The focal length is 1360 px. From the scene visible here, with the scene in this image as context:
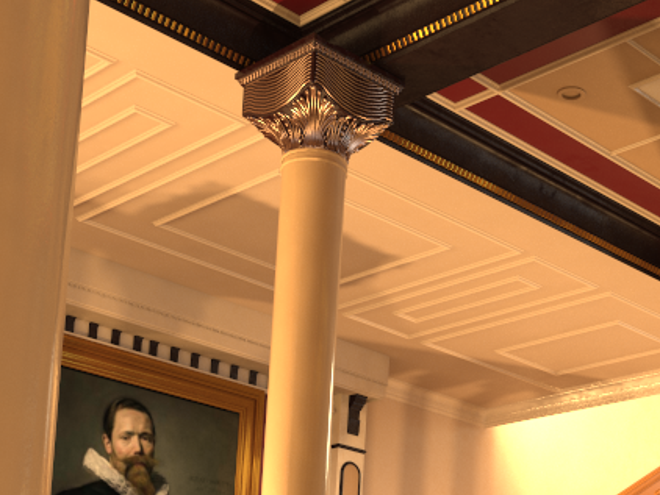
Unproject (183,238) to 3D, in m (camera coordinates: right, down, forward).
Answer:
(-1.19, -0.05, 11.64)

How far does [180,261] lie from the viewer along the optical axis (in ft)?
39.8

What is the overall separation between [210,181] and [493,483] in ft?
22.1

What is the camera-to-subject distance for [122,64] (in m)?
9.09

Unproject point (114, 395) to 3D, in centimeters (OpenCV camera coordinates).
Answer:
(-190, 130, 1236)

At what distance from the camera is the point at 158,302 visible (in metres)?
12.5

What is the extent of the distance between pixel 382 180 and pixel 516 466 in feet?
22.4

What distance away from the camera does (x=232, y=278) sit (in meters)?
12.4

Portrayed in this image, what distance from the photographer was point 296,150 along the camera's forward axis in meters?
7.79

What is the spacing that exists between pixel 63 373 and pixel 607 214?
488 cm

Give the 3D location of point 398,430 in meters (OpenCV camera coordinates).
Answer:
(0.73, 1.94, 14.98)

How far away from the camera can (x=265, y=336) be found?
1319 centimetres

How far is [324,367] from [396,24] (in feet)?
6.15

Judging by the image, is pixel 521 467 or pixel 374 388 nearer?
pixel 374 388

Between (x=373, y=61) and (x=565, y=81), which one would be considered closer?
(x=373, y=61)

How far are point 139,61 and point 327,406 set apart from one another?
278 centimetres

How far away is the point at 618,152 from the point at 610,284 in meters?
2.81

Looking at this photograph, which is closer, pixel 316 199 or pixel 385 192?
pixel 316 199

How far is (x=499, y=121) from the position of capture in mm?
9108

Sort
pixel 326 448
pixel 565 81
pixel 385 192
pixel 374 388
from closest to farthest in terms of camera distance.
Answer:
pixel 326 448 < pixel 565 81 < pixel 385 192 < pixel 374 388

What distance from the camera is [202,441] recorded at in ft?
42.2

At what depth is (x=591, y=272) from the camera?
1171 cm

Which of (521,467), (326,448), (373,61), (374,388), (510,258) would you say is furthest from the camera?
(521,467)
